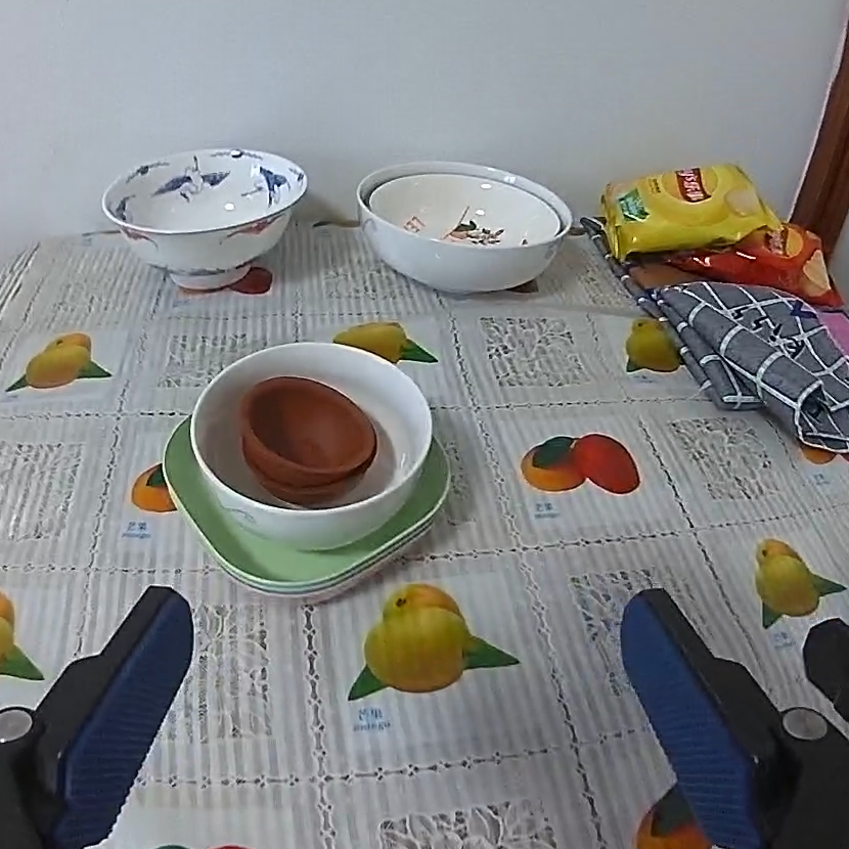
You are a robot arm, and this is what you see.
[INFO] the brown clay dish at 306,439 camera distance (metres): 0.340
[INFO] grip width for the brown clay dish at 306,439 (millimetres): 73
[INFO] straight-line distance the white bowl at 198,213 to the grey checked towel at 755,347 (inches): 20.1
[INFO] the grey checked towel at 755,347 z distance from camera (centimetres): 43.2
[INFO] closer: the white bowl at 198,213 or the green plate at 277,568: green plate
